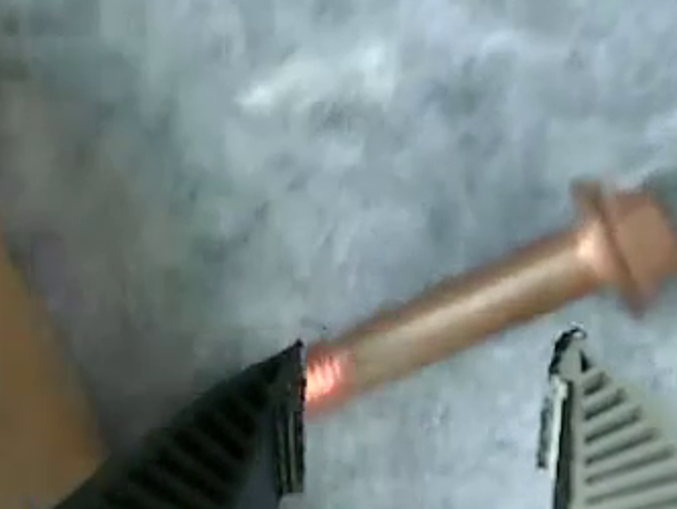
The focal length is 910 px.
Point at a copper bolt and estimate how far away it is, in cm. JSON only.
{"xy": [625, 247], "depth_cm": 11.4}
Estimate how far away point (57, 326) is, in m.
0.139
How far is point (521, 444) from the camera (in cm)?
14.3
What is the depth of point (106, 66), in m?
0.123
